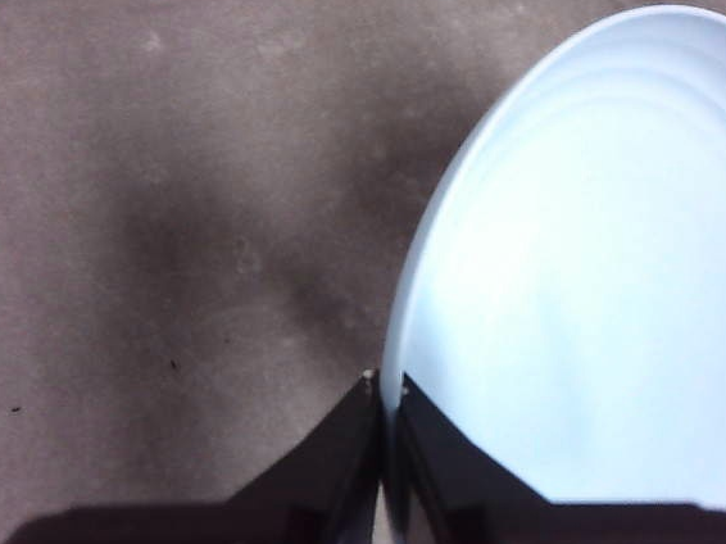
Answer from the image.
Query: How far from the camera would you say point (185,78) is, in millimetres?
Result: Approx. 359 millimetres
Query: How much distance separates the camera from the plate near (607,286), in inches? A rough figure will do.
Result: Approx. 7 inches
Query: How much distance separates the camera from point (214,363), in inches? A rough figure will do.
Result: Approx. 12 inches
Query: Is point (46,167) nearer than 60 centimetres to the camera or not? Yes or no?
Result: Yes
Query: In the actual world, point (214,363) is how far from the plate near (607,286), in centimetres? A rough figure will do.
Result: Approx. 21 centimetres
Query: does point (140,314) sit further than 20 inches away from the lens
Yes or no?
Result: No
